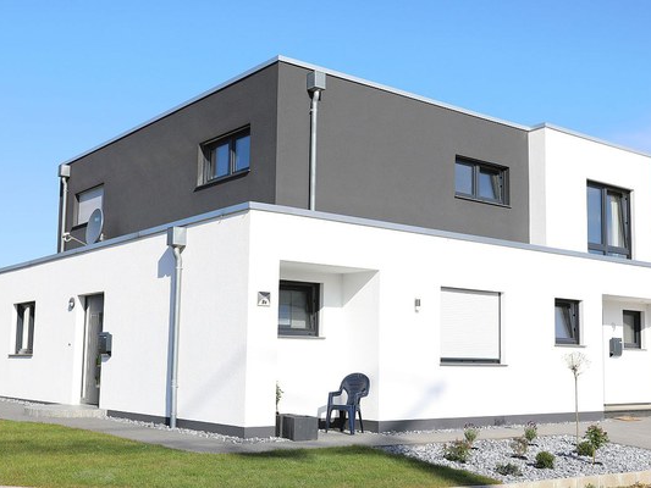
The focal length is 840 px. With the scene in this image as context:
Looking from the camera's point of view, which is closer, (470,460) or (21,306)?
(470,460)

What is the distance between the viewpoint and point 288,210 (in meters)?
11.9

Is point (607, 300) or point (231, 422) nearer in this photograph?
point (231, 422)

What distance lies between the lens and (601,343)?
52.0 ft

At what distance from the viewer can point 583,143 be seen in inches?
697

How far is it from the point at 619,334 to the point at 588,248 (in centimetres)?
198

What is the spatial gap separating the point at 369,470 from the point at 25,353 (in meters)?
12.0

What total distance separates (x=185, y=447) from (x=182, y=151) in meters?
7.05

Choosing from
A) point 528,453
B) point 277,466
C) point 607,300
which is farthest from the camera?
point 607,300

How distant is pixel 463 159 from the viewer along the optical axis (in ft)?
52.9

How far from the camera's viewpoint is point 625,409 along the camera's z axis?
54.2 ft

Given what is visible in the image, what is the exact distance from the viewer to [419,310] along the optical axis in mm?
13139

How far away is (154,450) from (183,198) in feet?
22.2

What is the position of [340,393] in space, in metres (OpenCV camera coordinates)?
(0.23, 2.31, 12.90)

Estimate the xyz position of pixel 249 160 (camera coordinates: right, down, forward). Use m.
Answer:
(-1.26, -1.40, 13.96)

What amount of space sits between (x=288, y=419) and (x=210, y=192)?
5.13m

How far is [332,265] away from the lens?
486 inches

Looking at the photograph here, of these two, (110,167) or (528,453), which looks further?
(110,167)

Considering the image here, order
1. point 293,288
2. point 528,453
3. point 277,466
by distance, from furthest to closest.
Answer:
point 293,288
point 528,453
point 277,466

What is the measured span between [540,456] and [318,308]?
181 inches

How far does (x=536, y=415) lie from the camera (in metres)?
14.7

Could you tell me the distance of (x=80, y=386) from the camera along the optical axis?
52.5 feet

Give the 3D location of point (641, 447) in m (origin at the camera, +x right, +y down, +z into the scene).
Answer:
(4.55, 2.93, 11.94)
